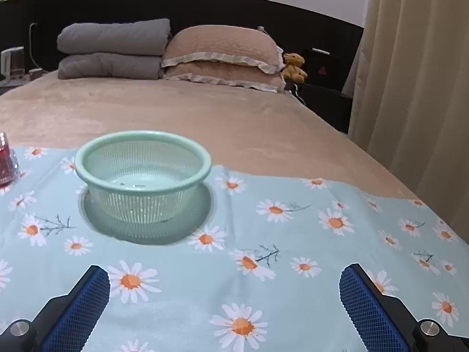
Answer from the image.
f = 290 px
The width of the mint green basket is 173 mm.
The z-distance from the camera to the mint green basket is 515 mm.
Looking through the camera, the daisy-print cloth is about 256 mm away.
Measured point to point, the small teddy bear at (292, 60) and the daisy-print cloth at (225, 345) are 1899 mm apart.
